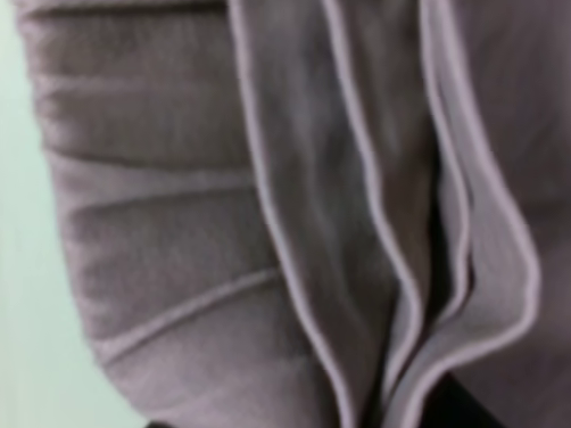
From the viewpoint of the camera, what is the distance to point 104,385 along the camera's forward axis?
0.251m

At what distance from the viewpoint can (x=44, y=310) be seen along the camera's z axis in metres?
0.250

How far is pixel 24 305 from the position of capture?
252 millimetres

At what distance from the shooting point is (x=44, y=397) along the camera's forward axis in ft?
0.850

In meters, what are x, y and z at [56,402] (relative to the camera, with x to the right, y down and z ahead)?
(-0.085, 0.070, 0.258)

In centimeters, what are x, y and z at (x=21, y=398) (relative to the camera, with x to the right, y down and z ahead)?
(-9.9, 6.9, 26.2)

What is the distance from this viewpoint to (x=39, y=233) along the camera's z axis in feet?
0.800

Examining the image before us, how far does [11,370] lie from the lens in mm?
260

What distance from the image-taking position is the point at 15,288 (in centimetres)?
25.2

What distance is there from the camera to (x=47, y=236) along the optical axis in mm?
243

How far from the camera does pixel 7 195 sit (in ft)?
0.799

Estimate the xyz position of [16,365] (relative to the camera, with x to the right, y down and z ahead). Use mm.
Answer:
(-100, 56, 259)

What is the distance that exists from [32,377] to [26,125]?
9.4 centimetres
